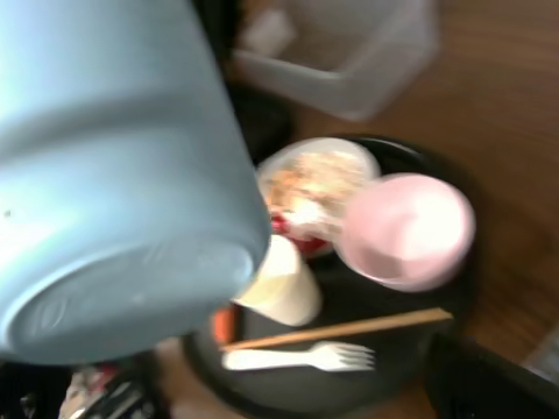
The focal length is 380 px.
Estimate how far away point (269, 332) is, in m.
0.421
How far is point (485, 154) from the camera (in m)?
0.414
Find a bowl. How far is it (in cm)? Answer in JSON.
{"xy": [404, 227], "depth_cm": 40.5}
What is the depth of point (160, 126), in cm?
7.5
